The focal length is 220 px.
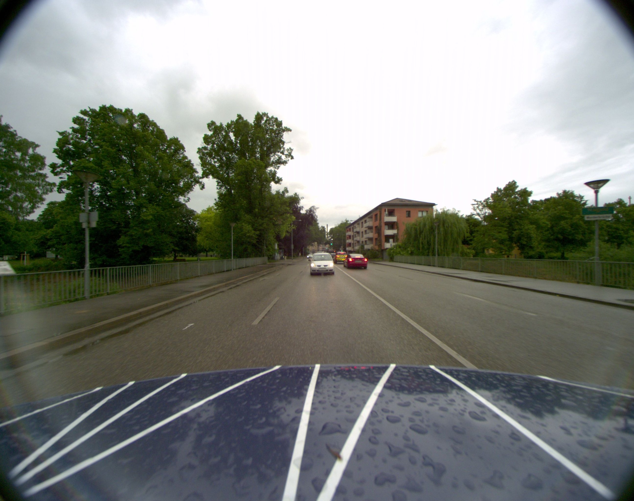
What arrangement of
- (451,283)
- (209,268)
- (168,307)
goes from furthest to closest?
(209,268) > (451,283) > (168,307)

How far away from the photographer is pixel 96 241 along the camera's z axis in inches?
1132

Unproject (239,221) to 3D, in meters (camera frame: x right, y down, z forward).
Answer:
(-11.84, -4.76, 33.28)

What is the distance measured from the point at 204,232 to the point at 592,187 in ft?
175

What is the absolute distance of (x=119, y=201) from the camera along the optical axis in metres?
25.7

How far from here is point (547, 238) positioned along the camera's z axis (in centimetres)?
3828

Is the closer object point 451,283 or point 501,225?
point 451,283

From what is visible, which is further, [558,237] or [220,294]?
[558,237]

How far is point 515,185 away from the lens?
3709 centimetres

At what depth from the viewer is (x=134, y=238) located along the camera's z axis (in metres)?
25.9

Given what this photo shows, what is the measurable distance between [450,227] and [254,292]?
31.2 m

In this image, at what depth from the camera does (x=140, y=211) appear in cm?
2536

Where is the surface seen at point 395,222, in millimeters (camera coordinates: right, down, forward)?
(16356, -6547, 47313)

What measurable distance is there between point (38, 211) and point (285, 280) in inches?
2573

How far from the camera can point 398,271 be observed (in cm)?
1896

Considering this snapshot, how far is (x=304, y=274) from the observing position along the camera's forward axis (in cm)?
1653

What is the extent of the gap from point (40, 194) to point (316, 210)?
54.6 meters

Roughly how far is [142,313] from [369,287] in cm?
822

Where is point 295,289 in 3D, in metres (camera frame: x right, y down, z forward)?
(-1.01, 1.63, 9.90)

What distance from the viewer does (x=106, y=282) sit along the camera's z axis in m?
8.08

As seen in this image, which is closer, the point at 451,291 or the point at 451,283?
the point at 451,291

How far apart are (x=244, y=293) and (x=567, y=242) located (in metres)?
53.3

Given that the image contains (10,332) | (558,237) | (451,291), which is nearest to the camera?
(10,332)
